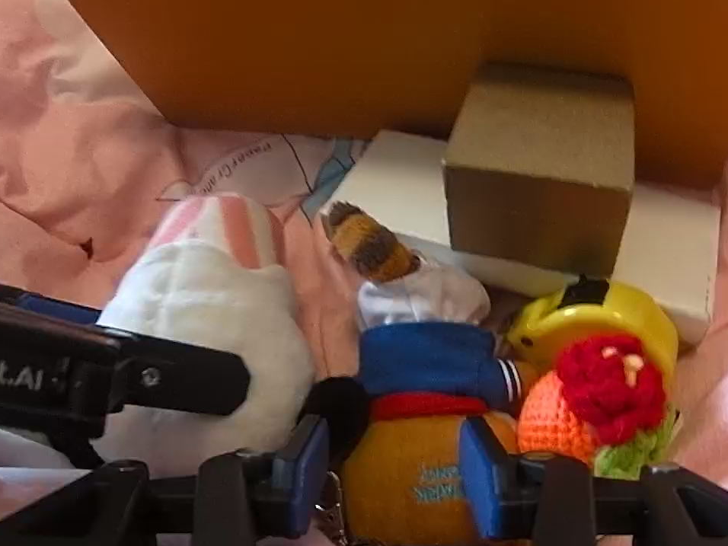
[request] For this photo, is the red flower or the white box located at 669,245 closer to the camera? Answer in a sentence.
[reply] The red flower is nearer the lens.
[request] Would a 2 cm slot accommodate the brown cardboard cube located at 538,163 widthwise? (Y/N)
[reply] N
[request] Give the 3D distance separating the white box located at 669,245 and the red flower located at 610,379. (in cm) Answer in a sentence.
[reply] They're about 7.0 cm apart.
